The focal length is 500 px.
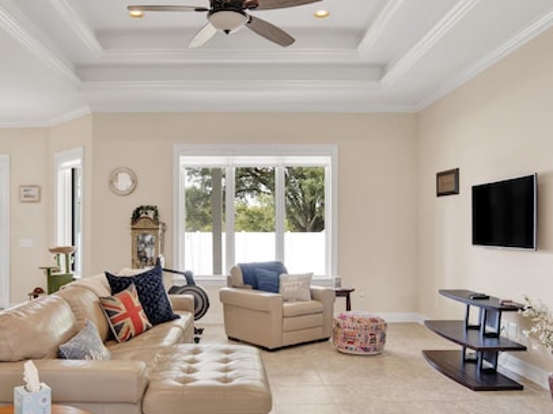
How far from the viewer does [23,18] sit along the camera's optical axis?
4333mm

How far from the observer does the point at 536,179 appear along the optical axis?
424cm

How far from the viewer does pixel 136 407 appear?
7.66 feet

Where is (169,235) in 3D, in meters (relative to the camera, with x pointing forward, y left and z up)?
(6.55, 1.43, -0.38)

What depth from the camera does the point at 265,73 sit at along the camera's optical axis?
5.98 metres

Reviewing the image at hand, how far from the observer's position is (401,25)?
492cm

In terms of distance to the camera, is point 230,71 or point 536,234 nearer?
point 536,234

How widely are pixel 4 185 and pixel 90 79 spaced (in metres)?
2.59

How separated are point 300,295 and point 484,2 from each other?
3247 mm

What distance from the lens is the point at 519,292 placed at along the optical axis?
4.50 metres

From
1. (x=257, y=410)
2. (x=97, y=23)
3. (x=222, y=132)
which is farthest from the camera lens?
(x=222, y=132)

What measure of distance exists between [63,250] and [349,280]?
374 centimetres

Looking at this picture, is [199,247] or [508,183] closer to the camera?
[508,183]

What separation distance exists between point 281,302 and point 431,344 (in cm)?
175

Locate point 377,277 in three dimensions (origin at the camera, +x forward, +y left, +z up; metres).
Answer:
(6.76, -1.33, -0.95)

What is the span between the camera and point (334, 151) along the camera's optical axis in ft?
22.2

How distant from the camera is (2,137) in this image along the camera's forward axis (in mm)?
7275

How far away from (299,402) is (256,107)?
160 inches

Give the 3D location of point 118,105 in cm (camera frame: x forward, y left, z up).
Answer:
(635, 203, 130)

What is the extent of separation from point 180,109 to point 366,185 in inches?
105

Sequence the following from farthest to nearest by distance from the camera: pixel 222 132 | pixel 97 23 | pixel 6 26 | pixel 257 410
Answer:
1. pixel 222 132
2. pixel 97 23
3. pixel 6 26
4. pixel 257 410

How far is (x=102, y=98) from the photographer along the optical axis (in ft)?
19.9

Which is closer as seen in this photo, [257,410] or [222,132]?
[257,410]
